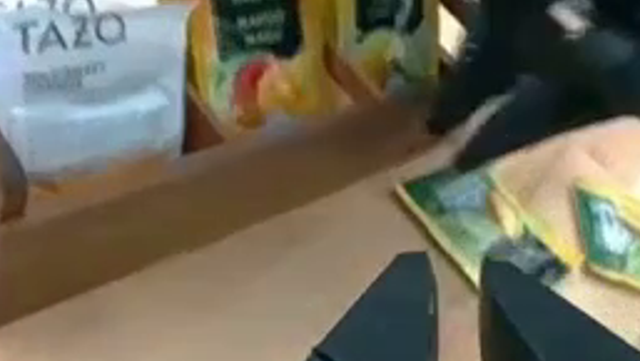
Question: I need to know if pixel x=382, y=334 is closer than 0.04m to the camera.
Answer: no

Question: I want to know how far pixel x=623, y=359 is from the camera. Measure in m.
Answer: 0.074m

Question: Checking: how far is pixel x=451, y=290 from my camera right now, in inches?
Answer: 13.4in

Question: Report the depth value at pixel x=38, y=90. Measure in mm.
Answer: 247mm

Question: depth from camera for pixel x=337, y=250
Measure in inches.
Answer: 13.0in

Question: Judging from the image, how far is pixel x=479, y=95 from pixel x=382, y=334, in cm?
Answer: 26.9cm

